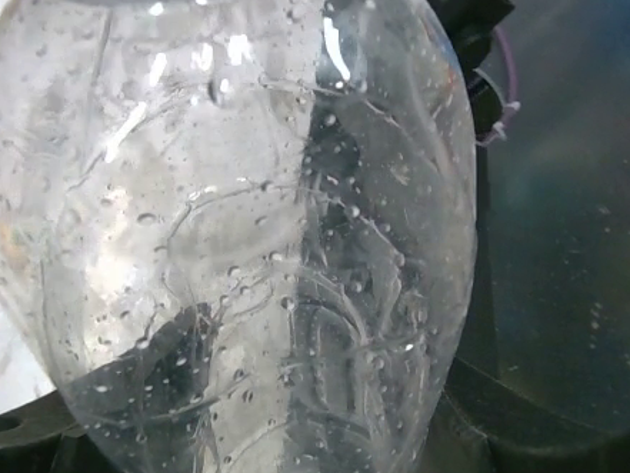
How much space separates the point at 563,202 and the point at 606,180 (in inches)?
2.48

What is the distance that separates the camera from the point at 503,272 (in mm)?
465

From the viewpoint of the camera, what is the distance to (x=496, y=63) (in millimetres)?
568

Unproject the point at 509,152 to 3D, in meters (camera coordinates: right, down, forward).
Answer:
(0.182, -0.079, 0.523)

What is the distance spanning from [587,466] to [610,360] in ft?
1.572

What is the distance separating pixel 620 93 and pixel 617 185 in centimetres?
12.2

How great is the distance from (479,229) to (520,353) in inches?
4.26

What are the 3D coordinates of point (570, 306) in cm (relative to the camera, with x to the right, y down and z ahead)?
(21.6, 5.9, 46.8)

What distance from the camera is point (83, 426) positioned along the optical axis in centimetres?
7.6

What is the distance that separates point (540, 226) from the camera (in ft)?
1.628

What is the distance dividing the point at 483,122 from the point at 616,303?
201 mm

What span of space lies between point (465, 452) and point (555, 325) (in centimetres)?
43.4

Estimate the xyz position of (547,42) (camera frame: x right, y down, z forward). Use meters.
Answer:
(0.251, -0.210, 0.603)

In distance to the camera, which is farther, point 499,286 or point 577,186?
point 577,186

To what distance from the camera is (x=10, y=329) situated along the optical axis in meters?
0.355

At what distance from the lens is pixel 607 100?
58.8 centimetres

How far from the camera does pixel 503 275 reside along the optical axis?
463mm

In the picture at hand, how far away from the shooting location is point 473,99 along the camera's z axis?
536mm

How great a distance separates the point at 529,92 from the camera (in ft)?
1.849
